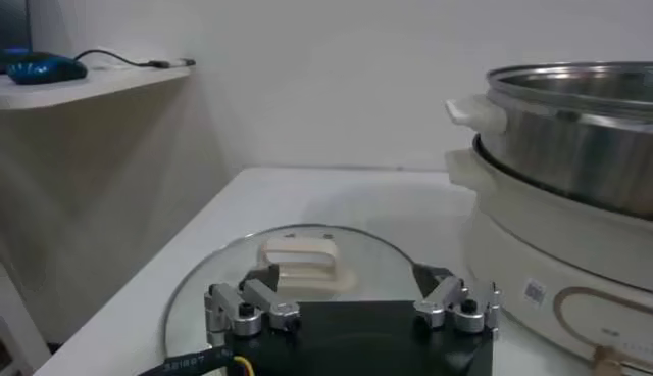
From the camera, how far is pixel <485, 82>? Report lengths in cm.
59.0cm
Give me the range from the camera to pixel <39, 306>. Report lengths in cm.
105.4cm
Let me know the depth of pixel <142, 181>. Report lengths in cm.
78.7cm
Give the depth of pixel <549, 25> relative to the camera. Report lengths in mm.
534mm
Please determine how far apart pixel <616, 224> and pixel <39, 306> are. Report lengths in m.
1.433m
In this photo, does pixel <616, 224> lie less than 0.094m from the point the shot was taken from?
No
